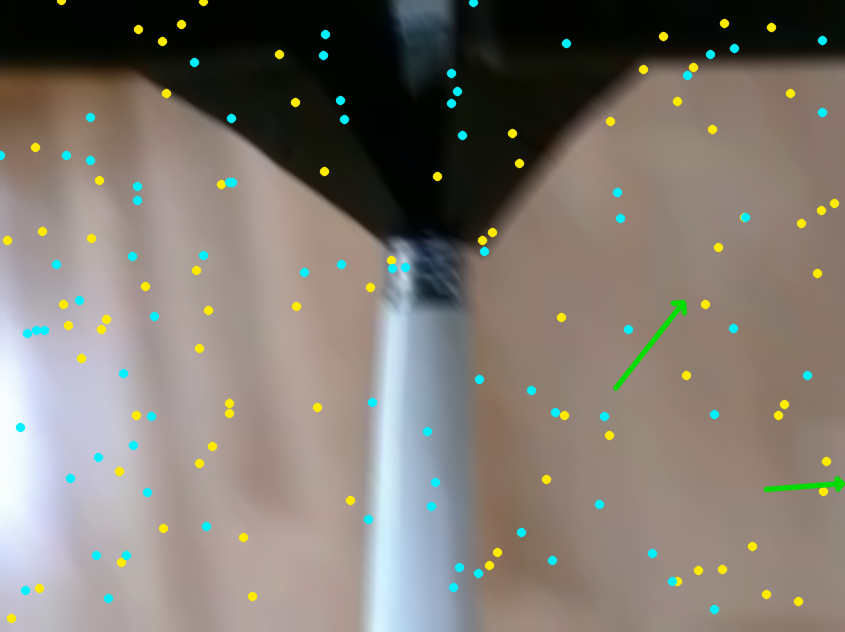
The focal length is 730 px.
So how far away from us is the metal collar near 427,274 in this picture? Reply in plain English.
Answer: Along the camera's viewing axis, the metal collar near 427,274 is 10.1 centimetres out.
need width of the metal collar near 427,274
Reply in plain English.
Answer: For the metal collar near 427,274, the width is 1.1 centimetres.
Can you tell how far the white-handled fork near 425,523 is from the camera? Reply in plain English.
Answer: The camera is separated from the white-handled fork near 425,523 by 9.8 centimetres.
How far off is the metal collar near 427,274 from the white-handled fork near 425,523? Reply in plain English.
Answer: The distance of the white-handled fork near 425,523 from the metal collar near 427,274 is about 3.4 centimetres.
